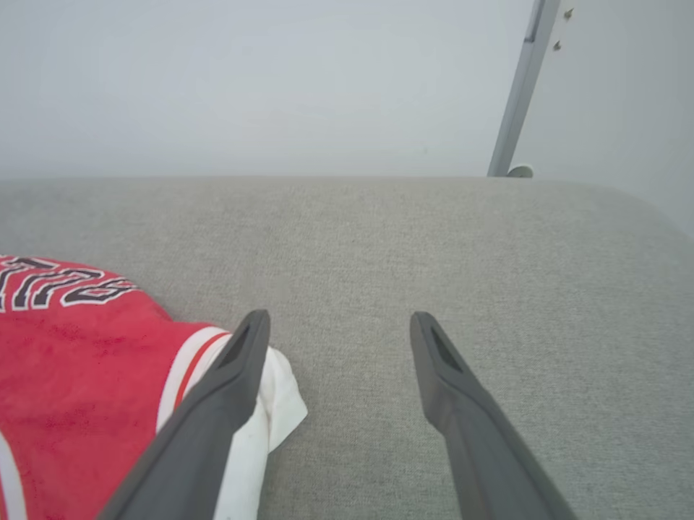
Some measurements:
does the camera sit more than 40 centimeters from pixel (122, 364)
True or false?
False.
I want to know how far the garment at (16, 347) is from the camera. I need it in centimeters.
Approximately 19.8 centimeters.
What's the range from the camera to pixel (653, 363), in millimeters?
Approximately 238 millimeters.
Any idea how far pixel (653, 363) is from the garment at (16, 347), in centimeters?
Approximately 39.7 centimeters.
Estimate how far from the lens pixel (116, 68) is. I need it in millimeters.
Approximately 451 millimeters.
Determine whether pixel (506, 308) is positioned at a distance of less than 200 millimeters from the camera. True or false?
False.
